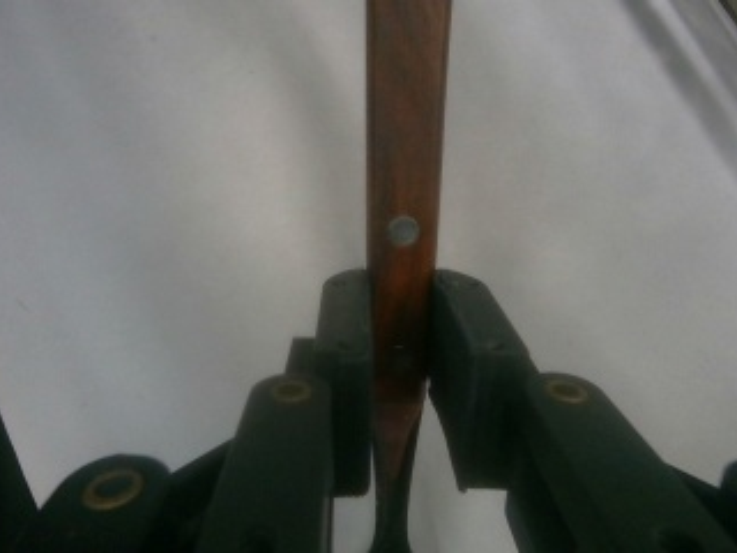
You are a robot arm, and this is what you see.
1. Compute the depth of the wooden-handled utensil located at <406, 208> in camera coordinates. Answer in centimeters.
8.2 centimetres.
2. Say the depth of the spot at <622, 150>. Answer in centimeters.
15.0 centimetres.
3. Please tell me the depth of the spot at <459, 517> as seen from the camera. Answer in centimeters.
13.6 centimetres.
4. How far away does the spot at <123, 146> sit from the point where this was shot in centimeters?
15.3 centimetres.
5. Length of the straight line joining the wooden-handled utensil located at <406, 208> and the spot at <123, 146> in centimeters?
11.2 centimetres.
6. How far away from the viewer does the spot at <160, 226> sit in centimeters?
14.9 centimetres.
